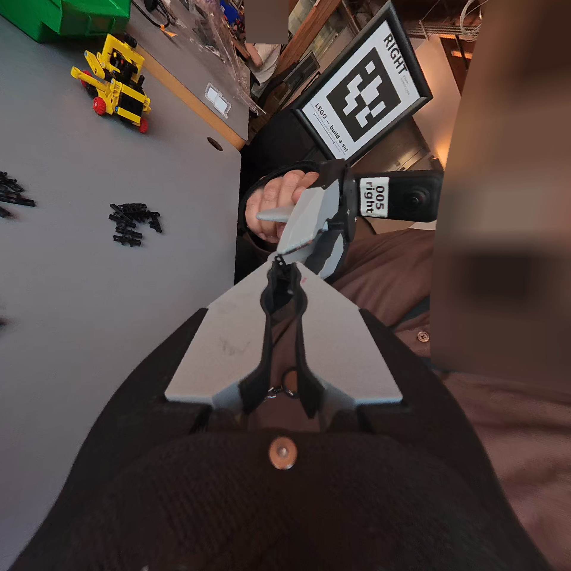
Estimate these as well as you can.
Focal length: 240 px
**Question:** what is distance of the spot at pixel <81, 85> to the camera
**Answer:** Approximately 0.293 m.

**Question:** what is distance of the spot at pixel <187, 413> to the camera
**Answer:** Approximately 0.061 m.

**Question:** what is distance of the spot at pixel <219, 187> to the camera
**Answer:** Approximately 0.398 m.

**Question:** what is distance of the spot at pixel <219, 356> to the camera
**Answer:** Approximately 0.075 m.

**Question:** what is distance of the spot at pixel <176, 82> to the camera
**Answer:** Approximately 0.470 m.

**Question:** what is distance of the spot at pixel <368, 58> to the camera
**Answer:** Approximately 0.622 m.

